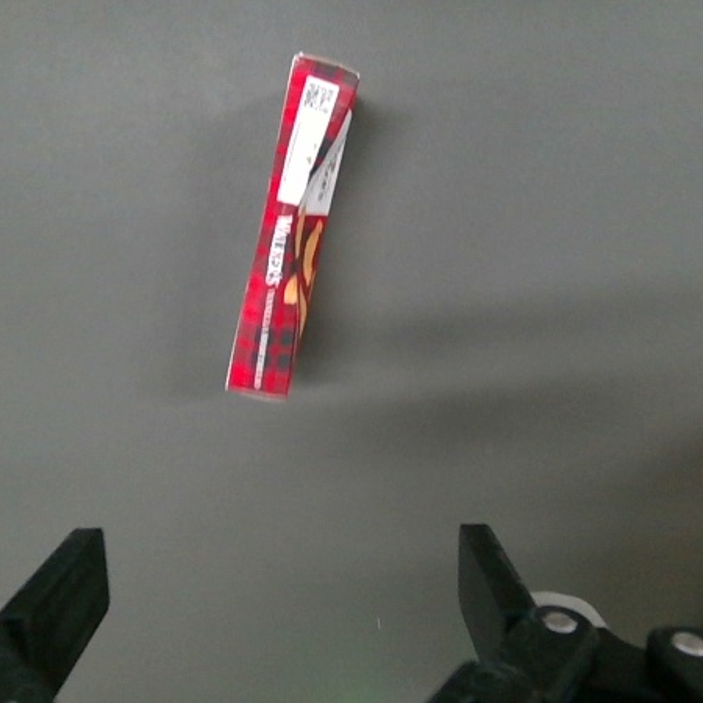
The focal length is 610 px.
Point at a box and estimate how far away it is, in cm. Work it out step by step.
Pixel: (291, 233)
Edges: (258, 395), (327, 61)
Apparent span = √((327 − 258)² + (395 − 61)²) = 341 px
True span ≈ 21.4 cm
Distance from the camera = focal length × true span ÷ apparent span = 610 × 21.4 ÷ 341 = 38.3 cm
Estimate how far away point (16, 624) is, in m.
0.111
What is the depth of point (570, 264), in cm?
47.6
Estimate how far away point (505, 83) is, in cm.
44.2
